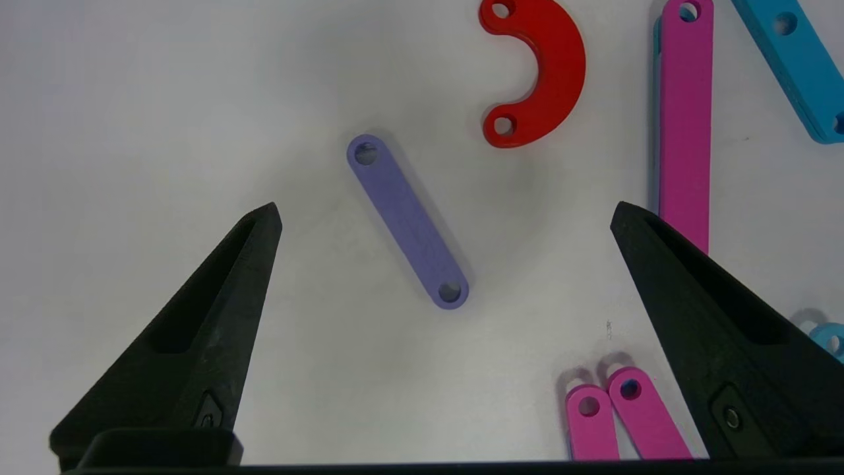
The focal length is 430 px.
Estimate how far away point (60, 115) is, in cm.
19.5
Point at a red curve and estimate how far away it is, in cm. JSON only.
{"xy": [541, 73], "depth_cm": 18.8}
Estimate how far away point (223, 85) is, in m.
0.193
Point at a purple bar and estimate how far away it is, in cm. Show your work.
Position in the image: (407, 220)
Opposite edges: (356, 136), (460, 306)
Apparent size = sqrt((460 - 356)^2 + (306 - 136)^2) = 199 px
True size ≈ 8.8 cm
Depth = focal length * true size / apparent size = 430 * 8.8 / 199 = 19.0 cm
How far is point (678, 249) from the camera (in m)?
0.096
